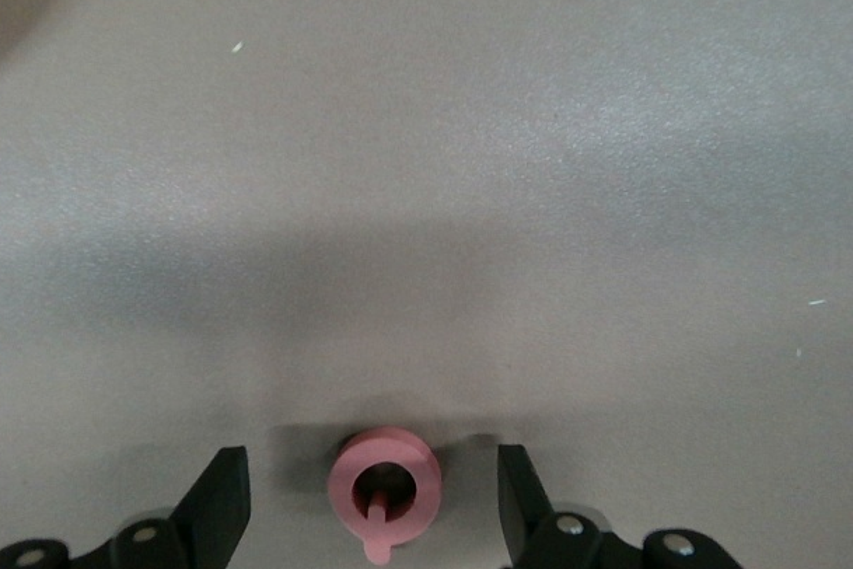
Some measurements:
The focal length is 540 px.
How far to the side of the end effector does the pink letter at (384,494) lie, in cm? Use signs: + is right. 0.4
